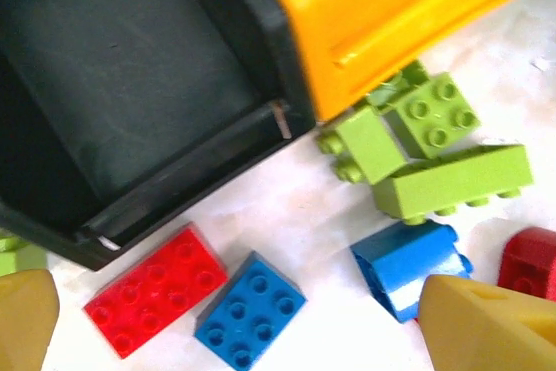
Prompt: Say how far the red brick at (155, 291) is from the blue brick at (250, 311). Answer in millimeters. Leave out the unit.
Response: 46

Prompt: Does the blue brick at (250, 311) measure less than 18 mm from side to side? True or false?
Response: False.

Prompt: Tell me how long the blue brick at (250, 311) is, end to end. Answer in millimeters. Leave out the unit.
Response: 48

